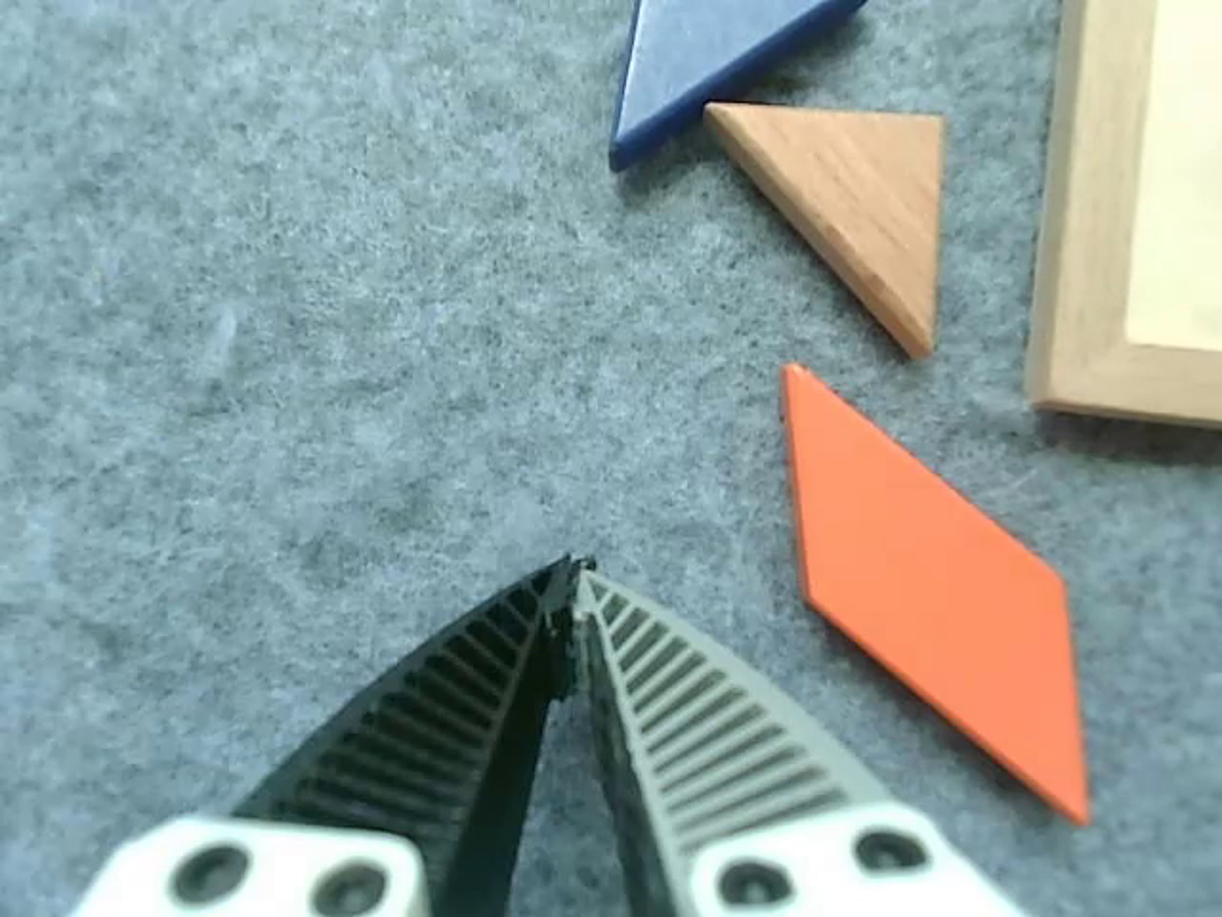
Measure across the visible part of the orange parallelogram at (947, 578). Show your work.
Actual size ≈ 2.5 cm
Edge pixels: (879, 662), (995, 522)
Size in pixels = √((995 - 879)² + (662 - 522)²) = 182 px
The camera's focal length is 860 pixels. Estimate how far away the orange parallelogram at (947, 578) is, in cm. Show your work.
Distance from the camera = focal length × actual size / size in pixels = 860 × 2.5 / 182 = 11.8 cm
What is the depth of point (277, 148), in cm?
13.8
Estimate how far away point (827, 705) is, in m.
0.129
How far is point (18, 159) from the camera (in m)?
0.140
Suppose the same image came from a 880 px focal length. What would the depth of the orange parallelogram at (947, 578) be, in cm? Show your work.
Distance from the camera = focal length × actual size / size in pixels = 880 × 2.5 / 182 = 12.1 cm
